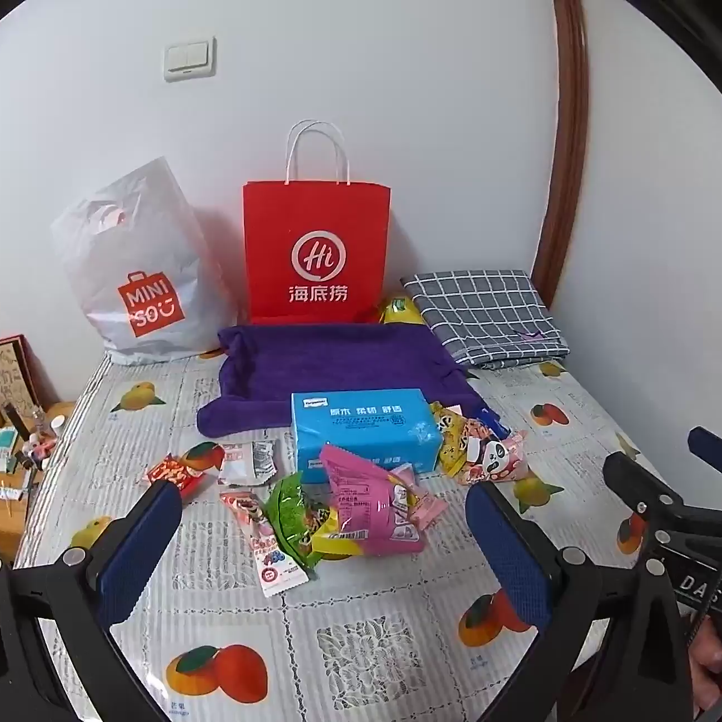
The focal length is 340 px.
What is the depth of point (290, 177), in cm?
51.8
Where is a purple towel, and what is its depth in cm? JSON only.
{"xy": [272, 362], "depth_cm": 53.7}
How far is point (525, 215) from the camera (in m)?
0.622
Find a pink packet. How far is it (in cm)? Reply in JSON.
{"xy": [430, 507], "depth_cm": 31.4}
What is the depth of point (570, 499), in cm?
32.6
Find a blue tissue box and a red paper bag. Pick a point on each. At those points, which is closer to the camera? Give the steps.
Blue tissue box: at (390, 427), depth ≈ 34.8 cm
Red paper bag: at (316, 239), depth ≈ 49.2 cm
Comparison: 34.8 < 49.2
Answer: blue tissue box
